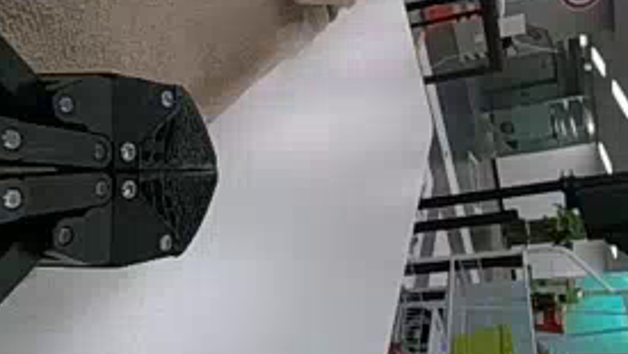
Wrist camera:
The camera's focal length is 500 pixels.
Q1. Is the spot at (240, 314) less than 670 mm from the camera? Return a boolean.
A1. true

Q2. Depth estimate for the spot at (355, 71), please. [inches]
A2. 22.9 in

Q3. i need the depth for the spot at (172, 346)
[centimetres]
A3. 25.9 cm

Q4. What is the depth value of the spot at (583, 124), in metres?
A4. 6.941 m

